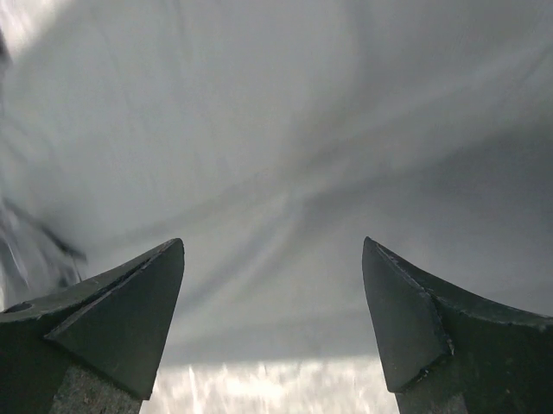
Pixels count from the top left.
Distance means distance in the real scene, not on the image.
the spot at 206,123 to the spot at 143,311 straight line: 149 mm
the spot at 290,318 z distance from camera: 234 mm
depth to the spot at 392,189: 185 mm
